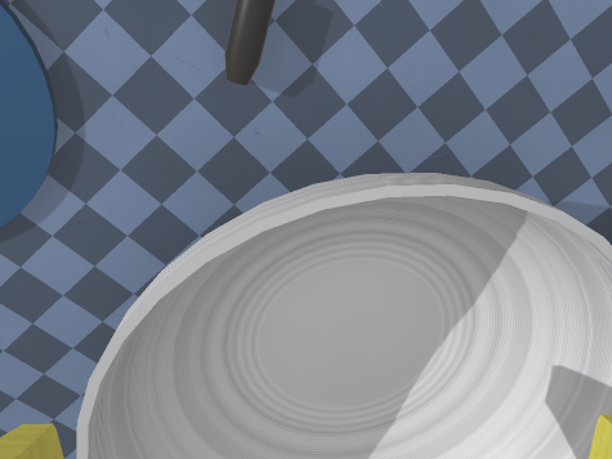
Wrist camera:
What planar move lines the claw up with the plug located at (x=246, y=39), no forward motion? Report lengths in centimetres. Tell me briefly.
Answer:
About 2 cm to the left and 7 cm up.
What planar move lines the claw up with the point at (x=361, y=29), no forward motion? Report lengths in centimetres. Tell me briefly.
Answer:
About 1 cm to the right and 7 cm up.
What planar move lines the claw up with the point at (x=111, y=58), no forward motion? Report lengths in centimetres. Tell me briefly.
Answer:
About 6 cm to the left and 6 cm up.
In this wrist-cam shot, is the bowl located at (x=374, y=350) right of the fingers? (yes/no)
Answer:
Yes
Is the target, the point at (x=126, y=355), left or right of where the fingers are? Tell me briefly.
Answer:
From what I can see, left.
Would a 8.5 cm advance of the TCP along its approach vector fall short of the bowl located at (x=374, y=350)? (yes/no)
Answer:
Yes
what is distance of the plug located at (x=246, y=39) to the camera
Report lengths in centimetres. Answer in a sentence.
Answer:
I'd say 16 cm.
